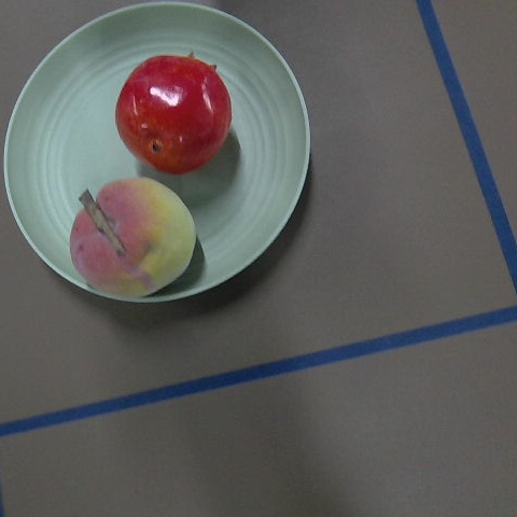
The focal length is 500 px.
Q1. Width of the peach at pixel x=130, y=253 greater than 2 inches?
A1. Yes

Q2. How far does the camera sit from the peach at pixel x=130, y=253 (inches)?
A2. About 11.8 inches

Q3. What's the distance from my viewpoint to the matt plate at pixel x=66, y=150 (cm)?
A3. About 39.5 centimetres

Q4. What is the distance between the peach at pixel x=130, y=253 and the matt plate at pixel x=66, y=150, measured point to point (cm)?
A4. About 14.1 centimetres

